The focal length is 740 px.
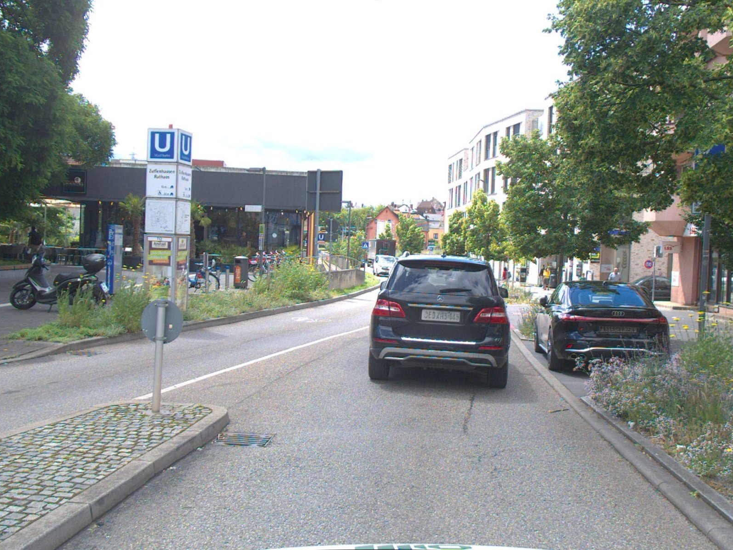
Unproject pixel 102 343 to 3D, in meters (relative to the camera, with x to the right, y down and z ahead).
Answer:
(-4.56, 1.12, 12.86)

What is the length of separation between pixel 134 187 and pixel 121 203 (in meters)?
4.37

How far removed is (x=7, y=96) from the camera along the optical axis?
1809 cm

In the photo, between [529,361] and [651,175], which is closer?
[651,175]

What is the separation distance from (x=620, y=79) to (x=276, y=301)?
1583 cm

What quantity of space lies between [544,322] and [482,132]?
63.0 meters

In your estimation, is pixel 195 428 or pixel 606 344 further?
pixel 606 344

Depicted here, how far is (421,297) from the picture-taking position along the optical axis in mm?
9345

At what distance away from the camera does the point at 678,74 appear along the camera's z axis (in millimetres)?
6480

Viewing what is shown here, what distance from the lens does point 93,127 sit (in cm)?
2959

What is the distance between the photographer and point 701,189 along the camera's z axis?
26.6 ft

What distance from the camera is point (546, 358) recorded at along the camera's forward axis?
1359 centimetres

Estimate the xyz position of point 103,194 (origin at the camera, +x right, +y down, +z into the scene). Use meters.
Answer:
(-12.09, -3.52, 34.13)

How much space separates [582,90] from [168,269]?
1157cm

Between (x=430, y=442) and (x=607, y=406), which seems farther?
(x=607, y=406)

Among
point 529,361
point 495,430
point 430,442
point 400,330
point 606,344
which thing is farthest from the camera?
point 529,361

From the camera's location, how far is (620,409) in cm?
767

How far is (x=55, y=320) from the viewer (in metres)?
13.7

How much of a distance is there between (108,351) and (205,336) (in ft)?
9.60

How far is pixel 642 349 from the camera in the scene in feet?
29.1

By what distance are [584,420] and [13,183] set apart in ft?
68.4

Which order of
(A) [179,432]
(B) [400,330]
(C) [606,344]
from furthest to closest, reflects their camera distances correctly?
(C) [606,344] > (B) [400,330] > (A) [179,432]

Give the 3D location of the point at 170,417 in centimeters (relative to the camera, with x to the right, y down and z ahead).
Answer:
(-182, 126, 691)
